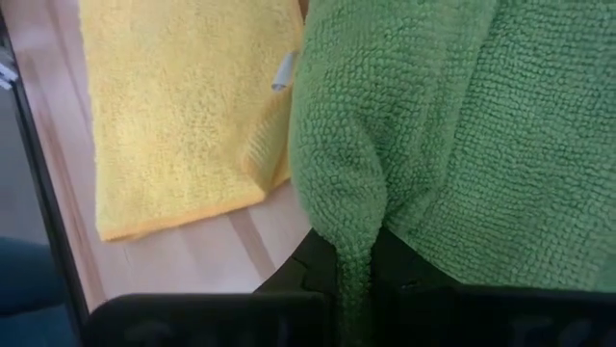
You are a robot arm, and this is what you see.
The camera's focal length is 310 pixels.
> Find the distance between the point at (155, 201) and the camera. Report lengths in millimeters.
Around 163 millimetres.
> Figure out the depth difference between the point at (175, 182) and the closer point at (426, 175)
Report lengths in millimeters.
Around 56 millimetres.
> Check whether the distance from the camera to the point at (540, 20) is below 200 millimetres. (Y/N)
Y.
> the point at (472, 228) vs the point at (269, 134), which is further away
The point at (269, 134).
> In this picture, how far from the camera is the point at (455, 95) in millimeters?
Around 102 millimetres.
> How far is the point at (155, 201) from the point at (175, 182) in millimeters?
Around 16 millimetres.
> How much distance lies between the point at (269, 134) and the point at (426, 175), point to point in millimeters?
Around 64 millimetres.
